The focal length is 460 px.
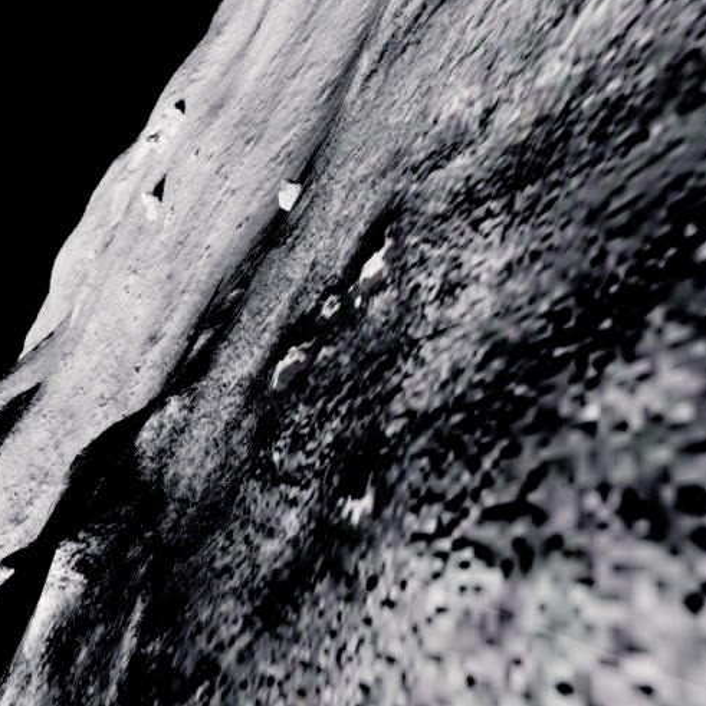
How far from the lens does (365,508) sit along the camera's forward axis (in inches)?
40.6

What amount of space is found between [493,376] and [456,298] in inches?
11.9

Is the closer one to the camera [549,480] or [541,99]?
[549,480]

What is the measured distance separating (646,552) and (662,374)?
0.75 feet

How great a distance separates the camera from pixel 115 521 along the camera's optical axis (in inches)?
122

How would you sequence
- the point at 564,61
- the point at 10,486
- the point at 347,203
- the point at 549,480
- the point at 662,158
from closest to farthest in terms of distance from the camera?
the point at 549,480 < the point at 662,158 < the point at 564,61 < the point at 347,203 < the point at 10,486

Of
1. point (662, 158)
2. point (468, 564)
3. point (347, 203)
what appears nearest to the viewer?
point (468, 564)

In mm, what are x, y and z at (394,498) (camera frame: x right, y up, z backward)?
(90, -303, -949)

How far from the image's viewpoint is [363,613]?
87cm

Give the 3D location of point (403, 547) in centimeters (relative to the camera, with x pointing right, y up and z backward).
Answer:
(10, -36, -85)

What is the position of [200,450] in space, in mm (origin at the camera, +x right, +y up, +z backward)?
(-822, -536, -2560)

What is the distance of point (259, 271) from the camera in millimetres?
3864

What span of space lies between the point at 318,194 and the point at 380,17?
1636mm

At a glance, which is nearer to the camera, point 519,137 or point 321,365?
point 519,137

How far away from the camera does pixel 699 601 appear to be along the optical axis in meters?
0.43

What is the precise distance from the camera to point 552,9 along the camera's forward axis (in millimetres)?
1257

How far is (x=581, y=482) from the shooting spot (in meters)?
0.60

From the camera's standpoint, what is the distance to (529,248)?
0.96m

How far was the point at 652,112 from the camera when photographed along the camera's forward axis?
813mm

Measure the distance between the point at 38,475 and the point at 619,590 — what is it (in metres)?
69.4

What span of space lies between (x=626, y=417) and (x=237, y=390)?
7.25 feet

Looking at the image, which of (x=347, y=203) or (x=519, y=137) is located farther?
(x=347, y=203)

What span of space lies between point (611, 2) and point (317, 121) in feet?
85.9
